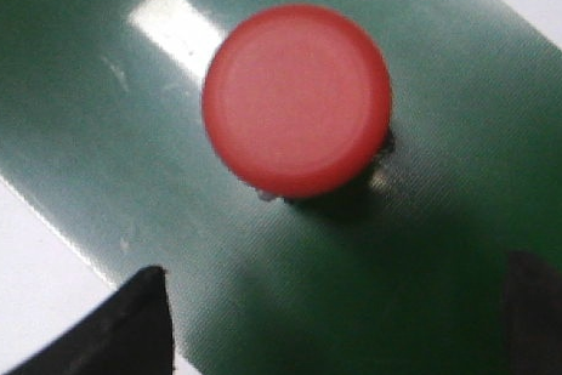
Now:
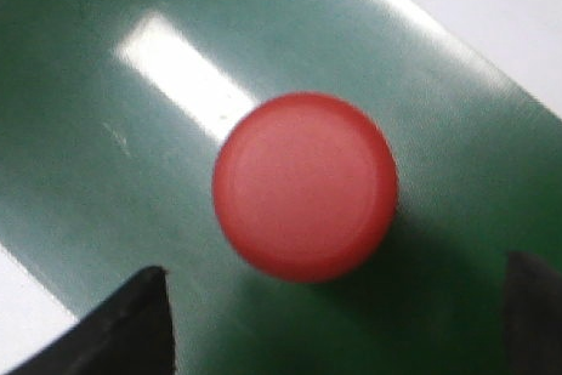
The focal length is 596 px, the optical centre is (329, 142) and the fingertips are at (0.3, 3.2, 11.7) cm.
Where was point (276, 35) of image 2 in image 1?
out of view
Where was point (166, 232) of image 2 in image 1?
[164, 165]
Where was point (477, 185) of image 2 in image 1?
[479, 122]
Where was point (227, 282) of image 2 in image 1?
[224, 214]
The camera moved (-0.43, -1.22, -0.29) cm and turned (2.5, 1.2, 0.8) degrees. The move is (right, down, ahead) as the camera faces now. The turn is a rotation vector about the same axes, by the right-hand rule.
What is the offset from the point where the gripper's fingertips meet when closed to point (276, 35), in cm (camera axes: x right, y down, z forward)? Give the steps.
Match in image 1: out of view, so can't triangulate
Estimated depth ≈ 20.2 cm
Right of the camera = (x - centre x) * depth / focal length = (276 - 329) * 20.2 / 596 = -1.8 cm
Down from the camera = (y - centre y) * depth / focal length = (35 - 142) * 20.2 / 596 = -3.6 cm
Offset = (right, down, depth) - fingertips = (-1.8, -3.6, 20.2) - (0.3, 3.2, 11.7) = (-2.1, -6.8, 8.5) cm
Is that point where the fingertips would close? no
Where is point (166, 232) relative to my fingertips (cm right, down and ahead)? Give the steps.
Match in image 1: (164, 165)
Lens distortion: small
Without the rotation = (164, 165) rotated by (-2.5, -1.2, -0.8) degrees = (151, 194)
Shift in y = 194 - 232 = -38 px
Pixels from centre = 194 - 142 = 52 px
Depth = (focal length * move down - pixels from centre * move ahead) / shift = (596 * (-1.22) - 52 * (-0.29)) / (-38) = (-727.12 - (-15.08)) / (-38) = -712.04 / (-38) = 18.7 cm
Right of the camera = (x - centre x) * depth / focal length = (166 - 329) * 18.7 / 596 = -5.1 cm
Down from the camera = (y - centre y) * depth / focal length = (232 - 142) * 18.7 / 596 = 2.8 cm
Offset = (right, down, depth) - fingertips = (-5.1, 2.8, 18.7) - (0.3, 3.2, 11.7) = (-5.4, -0.4, 7.0) cm
Is that point where the fingertips would close? no
